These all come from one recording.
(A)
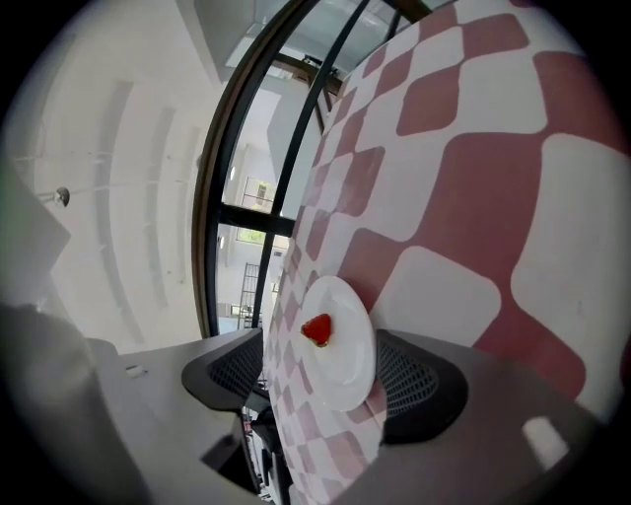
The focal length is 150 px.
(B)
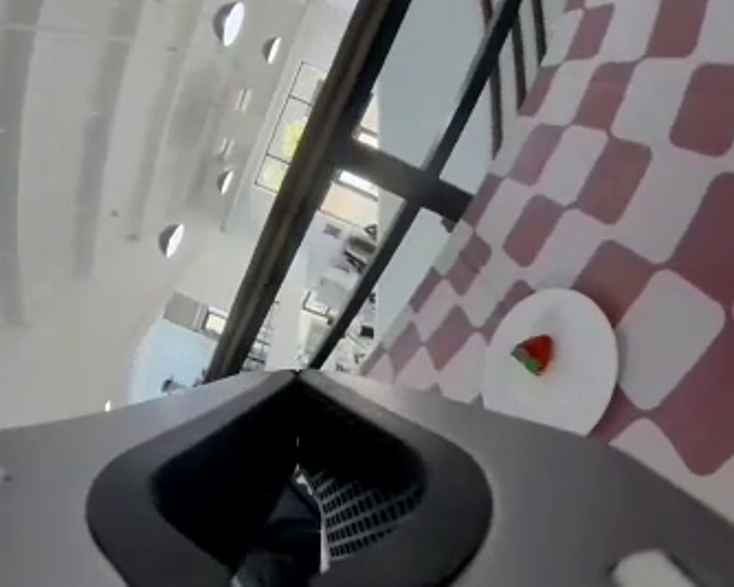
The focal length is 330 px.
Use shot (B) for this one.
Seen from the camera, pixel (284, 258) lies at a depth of 61.4cm.
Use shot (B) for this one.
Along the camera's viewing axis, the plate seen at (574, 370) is 29.1cm out.
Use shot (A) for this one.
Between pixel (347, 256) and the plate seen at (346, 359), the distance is 10.6cm.
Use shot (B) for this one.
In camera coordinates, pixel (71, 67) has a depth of 193.1cm.
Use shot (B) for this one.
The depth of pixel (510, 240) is 41.6cm.
